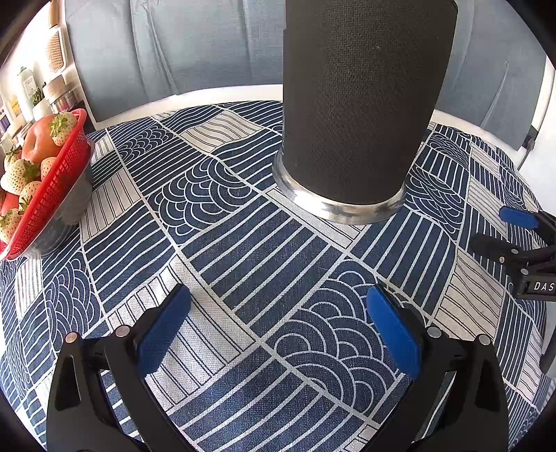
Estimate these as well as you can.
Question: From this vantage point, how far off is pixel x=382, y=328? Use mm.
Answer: 85 mm.

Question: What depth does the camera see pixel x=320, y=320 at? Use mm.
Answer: 105 mm.

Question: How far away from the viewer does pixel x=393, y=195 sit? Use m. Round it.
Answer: 0.14 m.

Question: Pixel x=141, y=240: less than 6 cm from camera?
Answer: No.

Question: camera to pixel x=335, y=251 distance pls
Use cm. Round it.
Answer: 13 cm.

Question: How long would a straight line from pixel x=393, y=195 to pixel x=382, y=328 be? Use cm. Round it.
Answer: 10 cm.

